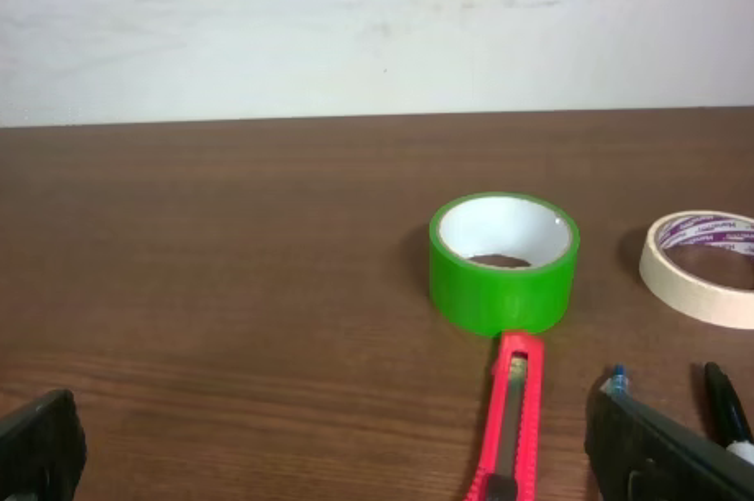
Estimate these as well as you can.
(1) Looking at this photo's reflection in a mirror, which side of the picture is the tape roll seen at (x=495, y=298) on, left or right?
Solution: Left.
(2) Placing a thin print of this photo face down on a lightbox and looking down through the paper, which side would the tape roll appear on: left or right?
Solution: Left.
